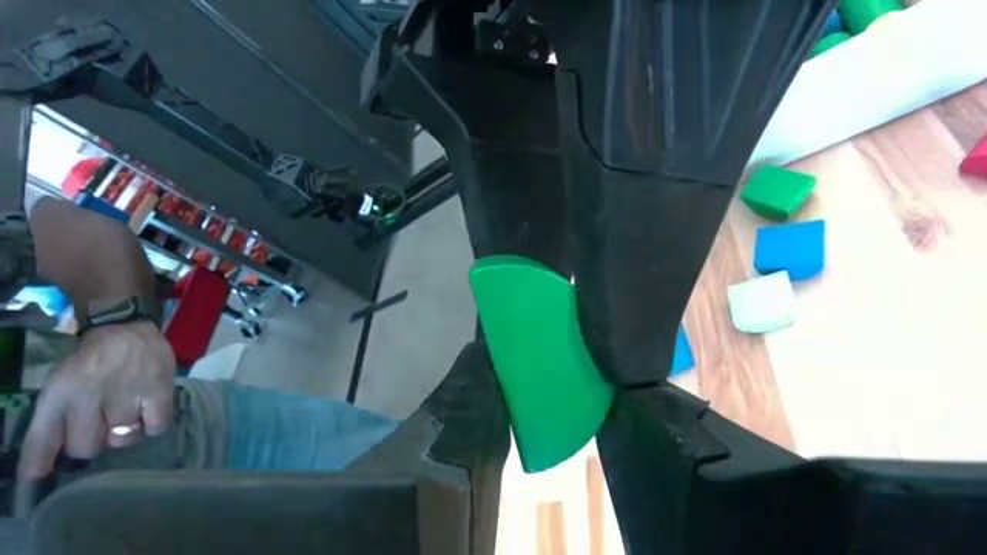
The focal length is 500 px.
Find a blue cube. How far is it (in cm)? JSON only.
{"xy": [790, 245], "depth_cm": 30.7}
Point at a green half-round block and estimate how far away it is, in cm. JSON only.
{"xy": [557, 387], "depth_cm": 8.9}
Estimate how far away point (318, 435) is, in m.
0.853
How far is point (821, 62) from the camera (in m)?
0.316
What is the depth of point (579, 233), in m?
0.083
